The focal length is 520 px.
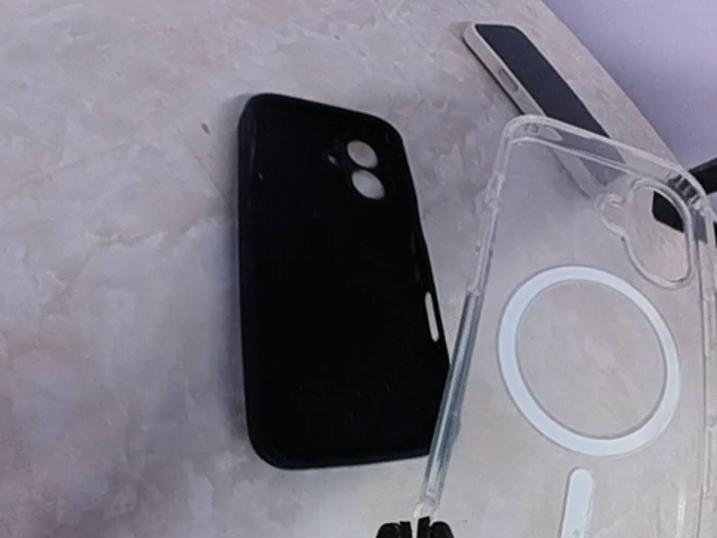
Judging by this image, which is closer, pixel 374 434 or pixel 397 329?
pixel 374 434

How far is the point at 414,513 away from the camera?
168 millimetres

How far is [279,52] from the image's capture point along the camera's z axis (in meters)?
0.247

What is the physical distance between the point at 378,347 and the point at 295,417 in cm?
4.3

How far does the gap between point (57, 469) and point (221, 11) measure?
22.3 cm

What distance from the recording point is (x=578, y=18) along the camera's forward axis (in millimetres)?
524

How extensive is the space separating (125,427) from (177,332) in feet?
0.117

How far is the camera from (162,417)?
0.148 metres

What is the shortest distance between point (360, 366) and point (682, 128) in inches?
20.07

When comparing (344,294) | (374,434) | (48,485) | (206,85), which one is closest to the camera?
(48,485)

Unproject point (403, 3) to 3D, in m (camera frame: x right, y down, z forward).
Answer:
(0.028, -0.182, 0.328)

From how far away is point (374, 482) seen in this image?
6.61 inches

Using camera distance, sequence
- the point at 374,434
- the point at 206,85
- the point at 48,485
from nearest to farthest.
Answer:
the point at 48,485 → the point at 374,434 → the point at 206,85

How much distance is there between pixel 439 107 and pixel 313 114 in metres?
0.091

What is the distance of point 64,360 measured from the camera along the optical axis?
5.58 inches

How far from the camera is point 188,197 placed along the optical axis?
187 mm

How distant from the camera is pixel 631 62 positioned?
19.74 inches

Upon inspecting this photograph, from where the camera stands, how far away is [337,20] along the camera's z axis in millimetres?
282

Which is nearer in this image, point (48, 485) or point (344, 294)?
point (48, 485)

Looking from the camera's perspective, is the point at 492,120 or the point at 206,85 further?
the point at 492,120

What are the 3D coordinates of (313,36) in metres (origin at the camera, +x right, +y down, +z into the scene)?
(-0.026, -0.126, 0.265)

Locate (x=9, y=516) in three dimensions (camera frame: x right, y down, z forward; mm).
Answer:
(-100, 67, 113)

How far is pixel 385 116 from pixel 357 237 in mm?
83
